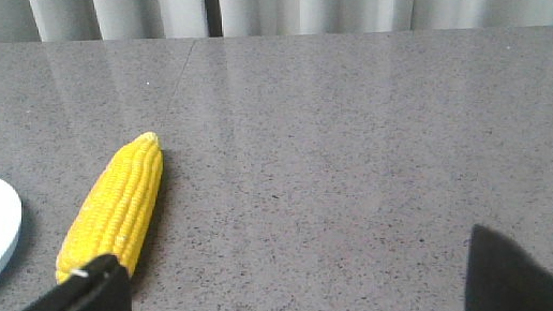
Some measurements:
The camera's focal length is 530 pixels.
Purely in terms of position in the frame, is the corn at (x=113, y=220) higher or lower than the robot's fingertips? higher
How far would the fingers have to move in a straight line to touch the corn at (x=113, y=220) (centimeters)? 28.1 cm
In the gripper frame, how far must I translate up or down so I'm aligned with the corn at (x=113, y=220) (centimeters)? 10.8 cm down
